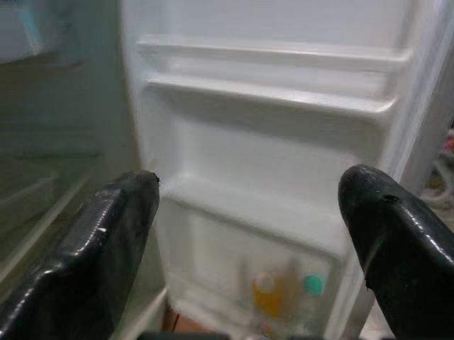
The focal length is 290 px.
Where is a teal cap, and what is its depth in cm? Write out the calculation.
Position in the image: (312, 285)
Edges: (303, 285), (322, 285)
Size in pixels = 322 - 303 = 19 px
Physical size ≈ 3.0 cm
Distance from the camera = focal length × physical size / size in pixels = 290 × 3.0 / 19 = 45.8 cm
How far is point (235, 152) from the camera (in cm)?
45.4
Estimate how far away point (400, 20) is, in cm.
27.4
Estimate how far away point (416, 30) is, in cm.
25.8
